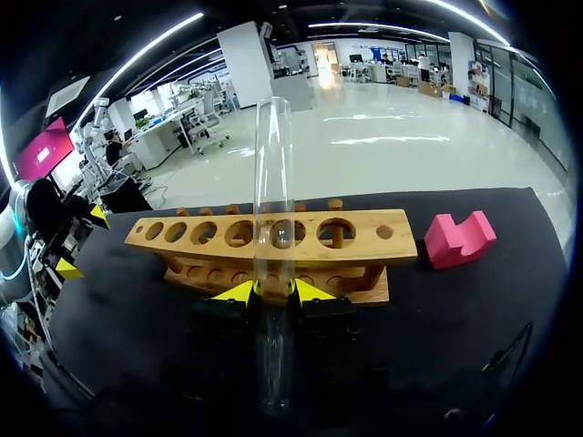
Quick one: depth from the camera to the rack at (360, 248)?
about 9.4 cm
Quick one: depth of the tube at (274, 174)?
about 10.2 cm
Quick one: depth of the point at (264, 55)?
about 348.4 cm
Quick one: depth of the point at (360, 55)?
about 410.5 cm
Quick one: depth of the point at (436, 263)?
about 13.7 cm
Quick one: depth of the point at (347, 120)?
about 261.8 cm
